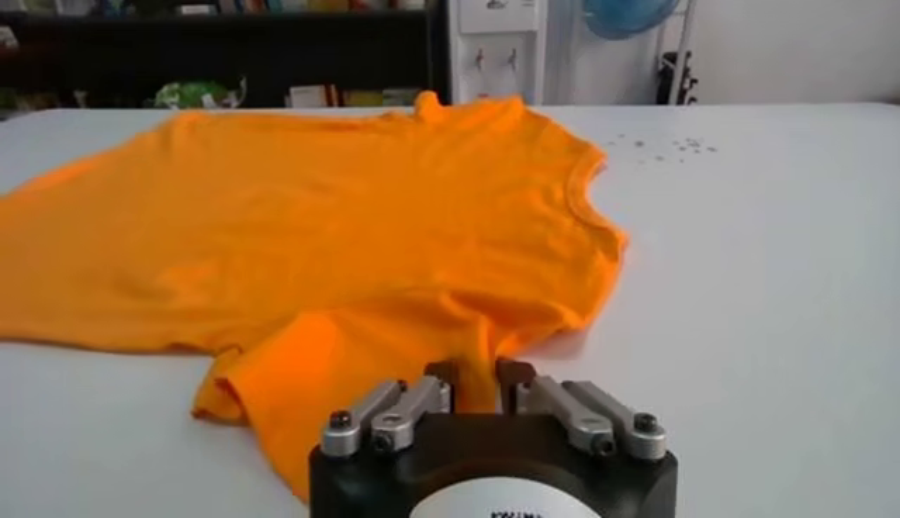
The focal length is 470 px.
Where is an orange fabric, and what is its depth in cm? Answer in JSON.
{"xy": [329, 251], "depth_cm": 33.7}
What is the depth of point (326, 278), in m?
0.310
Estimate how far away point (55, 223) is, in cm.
39.0
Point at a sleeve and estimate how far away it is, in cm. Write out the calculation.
Position in the image: (370, 342)
Edge pixels: (255, 429), (527, 300)
Size in pixels = sqrt((527 - 255)**2 + (429 - 300)**2) = 301 px
Actual size ~ 14.9 cm
Depth = focal length * actual size / size in pixels = 470 * 14.9 / 301 = 23.3 cm
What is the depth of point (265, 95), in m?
1.910
